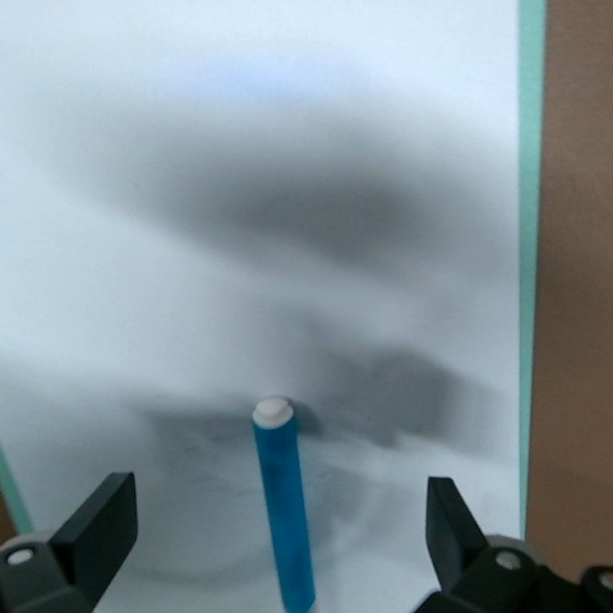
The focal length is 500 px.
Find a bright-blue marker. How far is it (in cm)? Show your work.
Position in the image: (282, 505)
Edges: (267, 508), (304, 503)
Size in the image = sqrt((304 - 267)**2 + (508 - 503)**2) = 37 px
Real size ~ 1.5 cm
Depth = focal length * real size / size in the image = 500 * 1.5 / 37 = 20.3 cm
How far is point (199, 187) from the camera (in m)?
0.165
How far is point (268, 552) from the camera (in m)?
0.216
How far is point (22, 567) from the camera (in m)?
0.101
